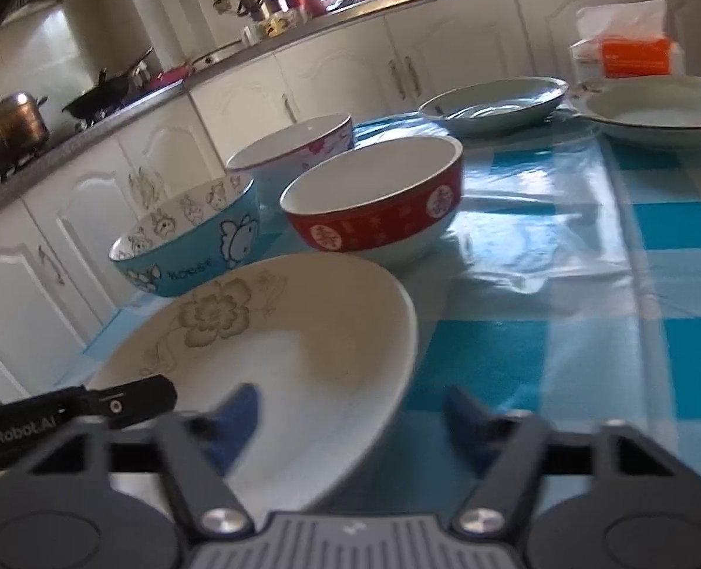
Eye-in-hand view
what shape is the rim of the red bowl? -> The rim is round, appearing as an oval from this angle.
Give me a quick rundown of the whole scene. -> Several bowls and plates sit on a table with a checked, shiny cover, and the gripper is in the foreground by a pale dish. Behind the table are white cabinets under a counter, with a pot and a pan off to the left.
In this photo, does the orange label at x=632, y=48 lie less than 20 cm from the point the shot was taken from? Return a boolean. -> False
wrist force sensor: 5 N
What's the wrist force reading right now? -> 5 N
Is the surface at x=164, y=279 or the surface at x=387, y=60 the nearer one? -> The surface at x=164, y=279 is in front.
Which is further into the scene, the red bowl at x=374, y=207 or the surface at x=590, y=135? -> The surface at x=590, y=135, it's more distant.
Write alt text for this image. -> A gripper reaches toward bowls and plates set out on a checked tablecloth in a kitchen.
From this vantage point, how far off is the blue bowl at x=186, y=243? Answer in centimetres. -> Close to 25 cm.
